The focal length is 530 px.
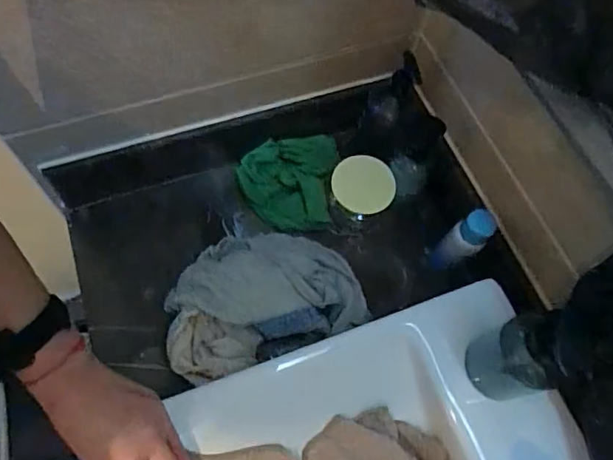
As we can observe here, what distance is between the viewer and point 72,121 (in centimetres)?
59.4

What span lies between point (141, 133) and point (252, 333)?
288 millimetres

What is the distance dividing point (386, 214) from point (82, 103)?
1.356ft

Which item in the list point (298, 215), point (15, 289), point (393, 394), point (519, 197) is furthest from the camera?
point (298, 215)

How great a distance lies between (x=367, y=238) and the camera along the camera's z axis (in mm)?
748

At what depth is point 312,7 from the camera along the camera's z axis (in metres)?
0.584

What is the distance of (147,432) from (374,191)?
0.404m

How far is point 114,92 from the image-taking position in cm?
57.7

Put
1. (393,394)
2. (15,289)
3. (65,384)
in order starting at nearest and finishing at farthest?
1. (15,289)
2. (65,384)
3. (393,394)

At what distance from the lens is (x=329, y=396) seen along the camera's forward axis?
576 mm

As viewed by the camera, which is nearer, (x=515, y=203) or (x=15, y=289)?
(x=15, y=289)

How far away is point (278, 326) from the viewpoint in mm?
659

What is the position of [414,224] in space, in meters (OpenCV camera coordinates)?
(0.148, -0.009, 0.728)

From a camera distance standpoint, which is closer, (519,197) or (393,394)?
(393,394)

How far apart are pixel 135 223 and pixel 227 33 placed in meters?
0.321

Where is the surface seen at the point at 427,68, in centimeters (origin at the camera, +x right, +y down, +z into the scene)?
(16.8, -22.6, 72.0)

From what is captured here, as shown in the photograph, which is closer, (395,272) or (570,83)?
(570,83)

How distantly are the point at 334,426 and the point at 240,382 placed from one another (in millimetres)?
111

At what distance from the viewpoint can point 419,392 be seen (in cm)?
59.2

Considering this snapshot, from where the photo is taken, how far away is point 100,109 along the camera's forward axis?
0.591m

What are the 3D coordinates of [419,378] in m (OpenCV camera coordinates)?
(0.122, 0.158, 0.589)

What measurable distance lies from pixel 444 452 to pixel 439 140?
0.357 m

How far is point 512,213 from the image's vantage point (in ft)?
2.209
